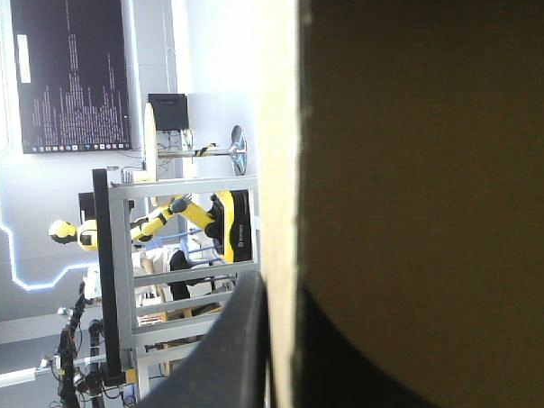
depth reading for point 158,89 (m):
5.1
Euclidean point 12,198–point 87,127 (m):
1.1
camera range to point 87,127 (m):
5.0
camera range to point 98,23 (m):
4.8
